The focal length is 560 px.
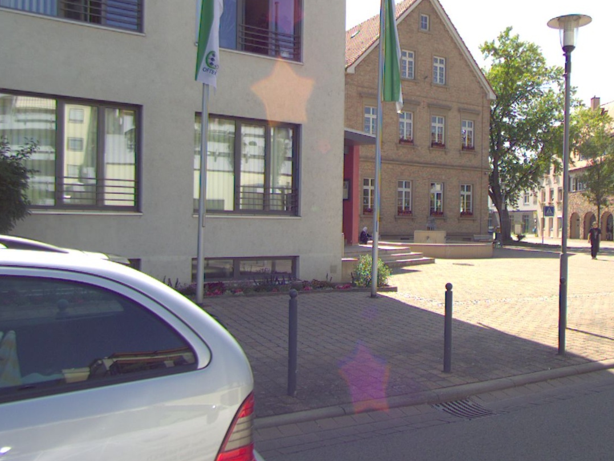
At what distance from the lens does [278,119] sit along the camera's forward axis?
12260mm

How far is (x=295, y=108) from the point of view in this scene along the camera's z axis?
1225 centimetres

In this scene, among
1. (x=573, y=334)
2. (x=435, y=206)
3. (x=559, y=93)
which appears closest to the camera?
(x=573, y=334)

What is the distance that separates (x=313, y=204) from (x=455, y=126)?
25.9 m

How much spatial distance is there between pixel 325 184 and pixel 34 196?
5754 millimetres

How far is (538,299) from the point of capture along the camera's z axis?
10460 mm

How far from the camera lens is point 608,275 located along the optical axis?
15.5 metres

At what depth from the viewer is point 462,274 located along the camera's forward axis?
14561 millimetres

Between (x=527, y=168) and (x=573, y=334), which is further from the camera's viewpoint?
(x=527, y=168)

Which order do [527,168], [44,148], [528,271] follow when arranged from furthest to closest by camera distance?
[527,168]
[528,271]
[44,148]

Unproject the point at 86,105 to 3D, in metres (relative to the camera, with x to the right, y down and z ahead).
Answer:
(-4.12, -2.25, 10.83)

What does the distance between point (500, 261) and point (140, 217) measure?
13418 millimetres

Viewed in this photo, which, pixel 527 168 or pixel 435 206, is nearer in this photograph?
pixel 435 206

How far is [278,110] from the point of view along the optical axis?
12.1 metres

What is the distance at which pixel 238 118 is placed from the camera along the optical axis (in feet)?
40.0

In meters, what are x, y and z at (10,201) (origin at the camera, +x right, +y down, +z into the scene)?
(-4.43, -0.42, 8.78)

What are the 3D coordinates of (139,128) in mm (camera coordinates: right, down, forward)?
(-3119, -1851, 10773)

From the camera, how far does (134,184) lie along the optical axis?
10.9 metres

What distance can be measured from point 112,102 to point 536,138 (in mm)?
36358

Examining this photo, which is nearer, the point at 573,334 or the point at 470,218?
the point at 573,334

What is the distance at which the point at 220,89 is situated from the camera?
11480 millimetres

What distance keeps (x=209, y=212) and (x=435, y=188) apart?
26755 millimetres

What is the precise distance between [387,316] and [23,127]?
23.5ft
